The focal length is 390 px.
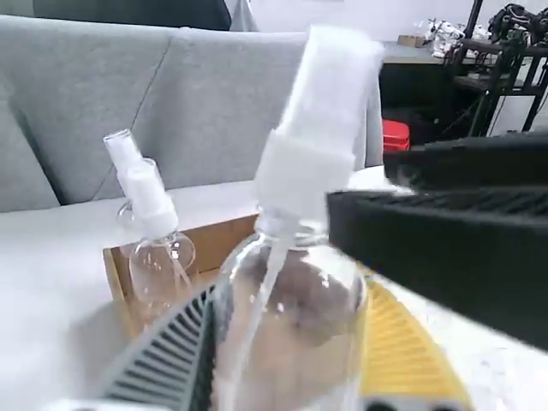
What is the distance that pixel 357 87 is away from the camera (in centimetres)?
8.4

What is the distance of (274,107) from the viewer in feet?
1.677

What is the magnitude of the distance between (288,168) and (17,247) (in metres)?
0.432

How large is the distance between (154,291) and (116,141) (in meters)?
0.103

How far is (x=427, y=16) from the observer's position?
2.179 meters

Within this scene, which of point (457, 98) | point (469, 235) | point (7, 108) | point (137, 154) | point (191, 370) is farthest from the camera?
point (457, 98)

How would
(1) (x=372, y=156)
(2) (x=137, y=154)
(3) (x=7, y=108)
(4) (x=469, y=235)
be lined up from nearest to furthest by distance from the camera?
(4) (x=469, y=235) → (2) (x=137, y=154) → (3) (x=7, y=108) → (1) (x=372, y=156)

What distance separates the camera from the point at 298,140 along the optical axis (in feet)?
0.274

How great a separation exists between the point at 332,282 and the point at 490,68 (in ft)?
6.823

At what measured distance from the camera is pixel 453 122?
2.053 meters

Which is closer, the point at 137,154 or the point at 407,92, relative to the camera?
the point at 137,154

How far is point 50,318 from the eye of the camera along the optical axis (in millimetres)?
328

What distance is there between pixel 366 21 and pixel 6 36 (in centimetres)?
212.6

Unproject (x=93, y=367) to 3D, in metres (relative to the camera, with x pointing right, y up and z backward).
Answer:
(-0.134, -0.119, -0.286)

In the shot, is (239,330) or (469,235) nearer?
(469,235)

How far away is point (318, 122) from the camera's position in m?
0.084

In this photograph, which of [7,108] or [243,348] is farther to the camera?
[7,108]

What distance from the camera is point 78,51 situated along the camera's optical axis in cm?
40.6

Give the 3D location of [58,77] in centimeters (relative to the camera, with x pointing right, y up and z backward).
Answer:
(-23.3, 14.0, -41.8)

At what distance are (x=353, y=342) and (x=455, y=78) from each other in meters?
2.073

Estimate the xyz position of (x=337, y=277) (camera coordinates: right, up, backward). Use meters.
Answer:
(0.015, -0.017, -0.095)

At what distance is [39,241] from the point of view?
425 millimetres

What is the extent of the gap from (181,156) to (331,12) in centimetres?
193.6
